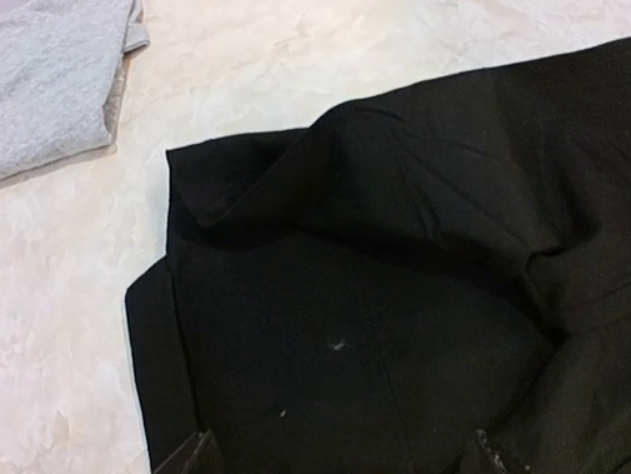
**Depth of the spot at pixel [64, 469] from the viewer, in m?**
Somewhere near 0.204 m.

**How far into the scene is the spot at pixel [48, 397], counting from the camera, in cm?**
That's 22.2 cm.

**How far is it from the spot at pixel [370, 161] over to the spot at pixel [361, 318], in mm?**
Approximately 79 mm.

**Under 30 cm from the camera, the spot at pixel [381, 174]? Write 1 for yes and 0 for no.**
1

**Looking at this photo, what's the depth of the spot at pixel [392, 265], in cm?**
About 22.0 cm from the camera.

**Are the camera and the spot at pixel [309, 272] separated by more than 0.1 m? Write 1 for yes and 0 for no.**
1

